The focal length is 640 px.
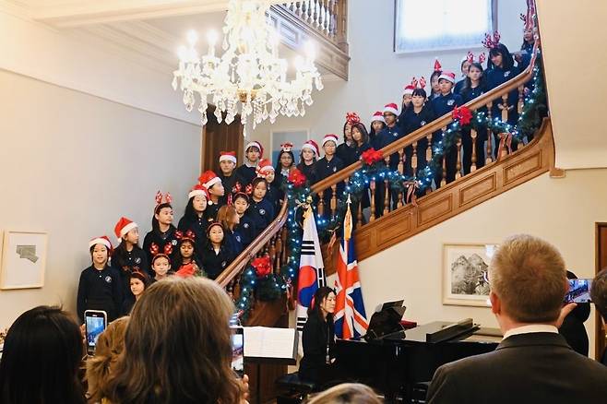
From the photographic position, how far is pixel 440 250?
684cm

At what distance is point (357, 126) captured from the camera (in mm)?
7691

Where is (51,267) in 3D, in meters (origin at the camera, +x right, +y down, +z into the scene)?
(-2.46, 0.63, 6.24)

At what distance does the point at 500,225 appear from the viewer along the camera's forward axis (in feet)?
21.7

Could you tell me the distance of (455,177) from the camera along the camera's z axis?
6938mm

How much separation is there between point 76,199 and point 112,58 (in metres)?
1.65

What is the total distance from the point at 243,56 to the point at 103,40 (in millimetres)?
2798

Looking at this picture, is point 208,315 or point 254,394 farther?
point 254,394

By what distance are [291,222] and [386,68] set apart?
3.39 metres

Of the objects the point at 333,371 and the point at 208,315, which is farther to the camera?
the point at 333,371

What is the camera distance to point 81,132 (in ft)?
21.8

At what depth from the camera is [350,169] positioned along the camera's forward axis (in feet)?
23.5

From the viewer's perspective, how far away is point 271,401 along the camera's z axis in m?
6.83

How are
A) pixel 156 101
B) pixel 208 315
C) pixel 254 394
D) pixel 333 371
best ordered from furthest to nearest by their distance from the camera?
pixel 156 101, pixel 254 394, pixel 333 371, pixel 208 315

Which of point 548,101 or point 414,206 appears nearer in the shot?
point 548,101

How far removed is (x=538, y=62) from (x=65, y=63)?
15.5ft

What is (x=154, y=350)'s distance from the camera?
57.4 inches

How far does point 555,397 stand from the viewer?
5.03 ft

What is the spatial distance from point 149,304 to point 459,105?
6.40 metres

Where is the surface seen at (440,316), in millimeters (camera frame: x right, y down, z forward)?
(1461, 1225, 6820)

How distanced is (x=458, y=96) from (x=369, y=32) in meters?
2.61

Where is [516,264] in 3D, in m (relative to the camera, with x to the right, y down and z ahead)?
(0.54, 0.16, 1.61)

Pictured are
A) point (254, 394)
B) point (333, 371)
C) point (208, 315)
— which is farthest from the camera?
point (254, 394)
